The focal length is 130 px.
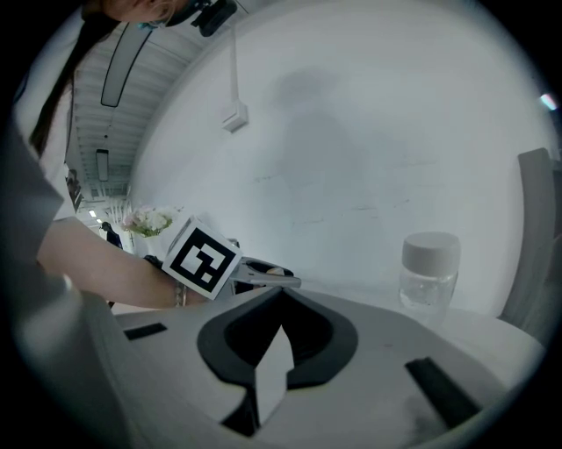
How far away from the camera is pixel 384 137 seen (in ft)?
0.814

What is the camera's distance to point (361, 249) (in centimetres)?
30.4

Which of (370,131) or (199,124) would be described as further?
(199,124)

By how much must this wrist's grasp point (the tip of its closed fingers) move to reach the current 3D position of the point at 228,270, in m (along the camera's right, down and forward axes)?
(-0.051, 0.001, 0.026)

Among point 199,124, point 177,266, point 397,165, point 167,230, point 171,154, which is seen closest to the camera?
point 177,266

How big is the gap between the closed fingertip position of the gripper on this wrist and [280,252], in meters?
0.299

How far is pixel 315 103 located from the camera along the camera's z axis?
30.3 cm

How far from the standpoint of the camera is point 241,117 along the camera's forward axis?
1.239 ft

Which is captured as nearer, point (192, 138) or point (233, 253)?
point (233, 253)

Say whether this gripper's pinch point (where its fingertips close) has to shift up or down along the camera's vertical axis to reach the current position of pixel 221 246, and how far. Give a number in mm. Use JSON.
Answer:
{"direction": "up", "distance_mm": 25}

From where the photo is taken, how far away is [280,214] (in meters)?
0.389

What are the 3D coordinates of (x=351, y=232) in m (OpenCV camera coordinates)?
(0.175, 0.031, 0.311)

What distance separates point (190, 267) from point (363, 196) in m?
0.357

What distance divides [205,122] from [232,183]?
0.396m

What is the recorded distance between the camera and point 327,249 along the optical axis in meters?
0.342

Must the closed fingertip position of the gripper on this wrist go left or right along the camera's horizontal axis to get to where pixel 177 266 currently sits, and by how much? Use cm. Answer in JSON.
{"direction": "left", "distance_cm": 9.9}

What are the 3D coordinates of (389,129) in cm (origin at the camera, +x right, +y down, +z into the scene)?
(26.9, -23.0, 23.8)

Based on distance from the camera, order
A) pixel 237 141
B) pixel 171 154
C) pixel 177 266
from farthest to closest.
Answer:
pixel 171 154, pixel 237 141, pixel 177 266

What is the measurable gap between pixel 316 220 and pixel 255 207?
198 mm

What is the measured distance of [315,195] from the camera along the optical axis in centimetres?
34.1

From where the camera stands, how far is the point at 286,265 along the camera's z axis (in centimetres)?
39.8

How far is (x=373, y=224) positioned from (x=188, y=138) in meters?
0.919

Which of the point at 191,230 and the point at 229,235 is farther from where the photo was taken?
the point at 229,235

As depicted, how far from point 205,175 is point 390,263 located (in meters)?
0.727

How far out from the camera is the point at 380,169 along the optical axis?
0.265 meters

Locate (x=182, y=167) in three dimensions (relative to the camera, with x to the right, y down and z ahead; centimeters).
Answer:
(-56.2, -29.8, 61.3)

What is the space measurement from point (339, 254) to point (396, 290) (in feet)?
0.645
